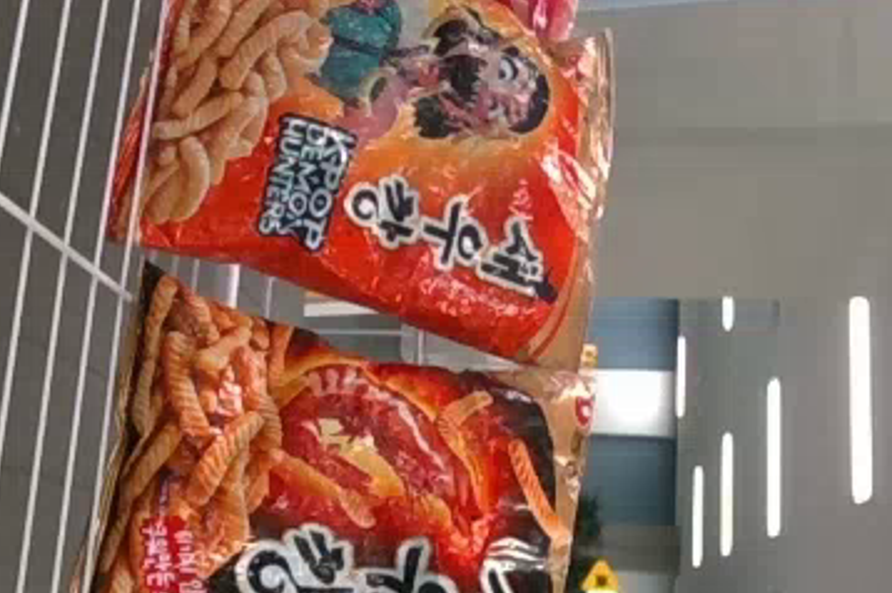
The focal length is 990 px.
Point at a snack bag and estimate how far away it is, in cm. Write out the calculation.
Position in the image: (365, 135)
Endpoints: (160, 59), (602, 197)
Apparent size = sqrt((602 - 160)**2 + (197 - 59)**2) = 463 px
Physical size ~ 19.8 cm
Distance = focal length * physical size / apparent size = 990 * 19.8 / 463 = 42.3 cm
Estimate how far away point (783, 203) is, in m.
1.669
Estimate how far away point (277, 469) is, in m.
0.373
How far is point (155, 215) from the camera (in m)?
0.394
